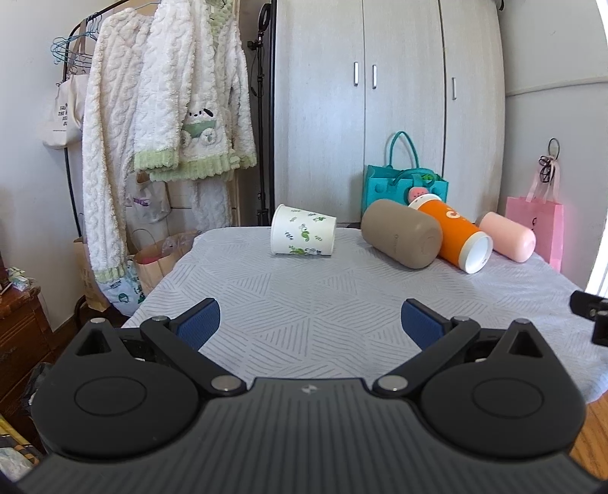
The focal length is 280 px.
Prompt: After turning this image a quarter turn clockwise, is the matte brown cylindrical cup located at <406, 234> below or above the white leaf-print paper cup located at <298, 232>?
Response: below

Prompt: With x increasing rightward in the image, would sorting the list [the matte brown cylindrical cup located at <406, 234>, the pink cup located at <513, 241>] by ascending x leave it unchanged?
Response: yes

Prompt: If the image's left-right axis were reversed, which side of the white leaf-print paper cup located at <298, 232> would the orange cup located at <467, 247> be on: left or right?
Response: left

